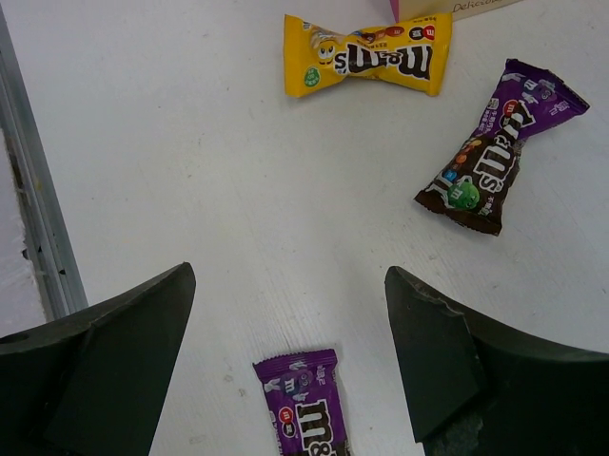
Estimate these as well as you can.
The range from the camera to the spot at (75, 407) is 0.07 meters.
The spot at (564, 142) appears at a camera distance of 0.27 meters.
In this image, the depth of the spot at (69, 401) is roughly 0.07 meters.
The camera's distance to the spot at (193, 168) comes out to 0.34 meters.
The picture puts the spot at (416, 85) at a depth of 0.30 meters.
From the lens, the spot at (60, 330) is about 0.08 meters away.
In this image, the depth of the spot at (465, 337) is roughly 0.08 meters.
